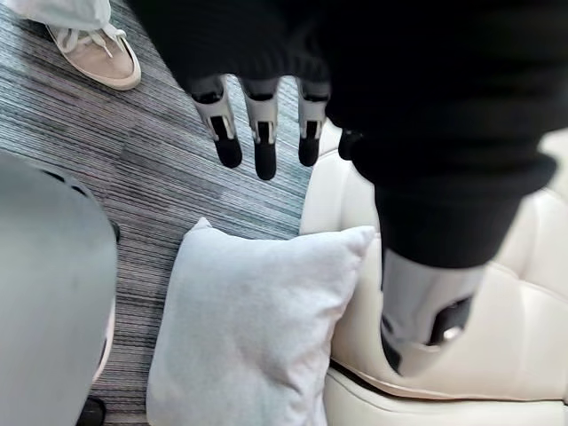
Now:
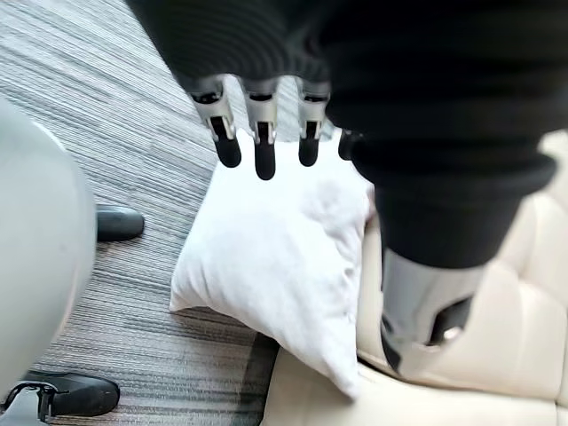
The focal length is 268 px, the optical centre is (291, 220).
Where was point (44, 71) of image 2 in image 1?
[5, 74]
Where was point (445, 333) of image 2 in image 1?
on the gripper
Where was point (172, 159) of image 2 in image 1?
[146, 162]
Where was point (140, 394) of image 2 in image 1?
[127, 410]
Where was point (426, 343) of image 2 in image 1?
on the gripper
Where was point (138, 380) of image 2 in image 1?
[123, 396]
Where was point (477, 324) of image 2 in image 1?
[475, 331]
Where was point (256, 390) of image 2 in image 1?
hidden
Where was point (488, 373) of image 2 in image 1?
[488, 381]
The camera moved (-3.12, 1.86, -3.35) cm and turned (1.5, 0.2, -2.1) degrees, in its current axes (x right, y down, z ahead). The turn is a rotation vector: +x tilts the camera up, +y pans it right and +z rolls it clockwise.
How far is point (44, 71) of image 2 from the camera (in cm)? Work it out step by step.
Same point in image 1: (5, 74)
Lens distortion: too large to triangulate
Depth ~ 49.0 cm
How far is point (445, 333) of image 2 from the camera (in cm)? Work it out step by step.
Same point in image 1: it moves with the camera, so can't triangulate
Depth ~ 7.3 cm
